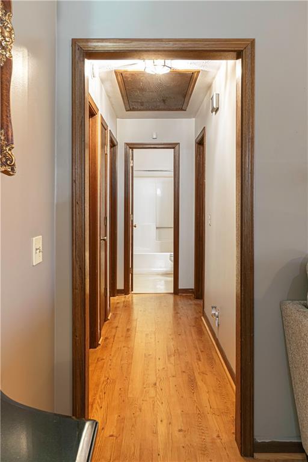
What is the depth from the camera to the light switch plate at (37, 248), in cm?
147.6
